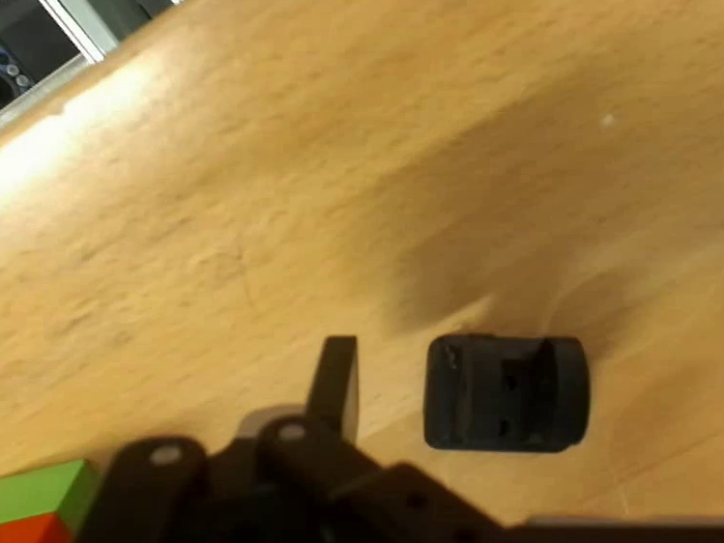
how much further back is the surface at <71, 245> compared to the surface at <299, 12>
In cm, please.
3
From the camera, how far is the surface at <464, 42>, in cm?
15
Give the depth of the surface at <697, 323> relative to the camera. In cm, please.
18
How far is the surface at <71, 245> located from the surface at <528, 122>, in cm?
11
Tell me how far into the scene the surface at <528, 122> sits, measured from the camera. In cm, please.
16
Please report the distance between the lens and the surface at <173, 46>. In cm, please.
15
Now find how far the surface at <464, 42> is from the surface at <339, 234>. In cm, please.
5
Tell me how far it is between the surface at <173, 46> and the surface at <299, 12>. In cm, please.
3
